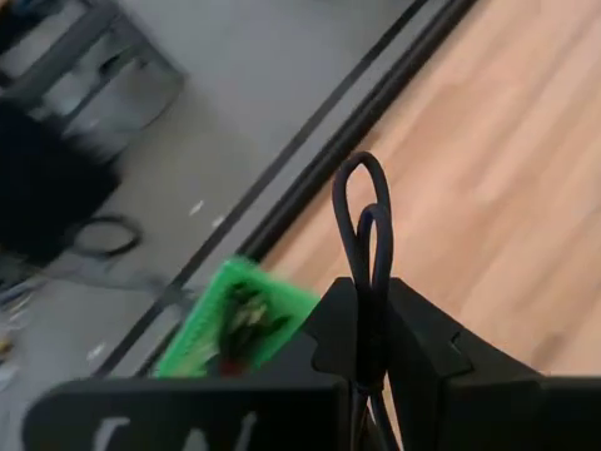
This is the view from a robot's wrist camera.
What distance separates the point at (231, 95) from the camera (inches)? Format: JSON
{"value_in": 88.2}

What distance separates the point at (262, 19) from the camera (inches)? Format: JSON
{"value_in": 99.6}

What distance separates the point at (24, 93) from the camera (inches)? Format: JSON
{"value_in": 86.9}

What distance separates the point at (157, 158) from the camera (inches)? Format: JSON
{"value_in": 88.9}

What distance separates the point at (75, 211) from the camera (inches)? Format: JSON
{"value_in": 86.0}

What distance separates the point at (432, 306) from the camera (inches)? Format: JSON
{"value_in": 3.3}

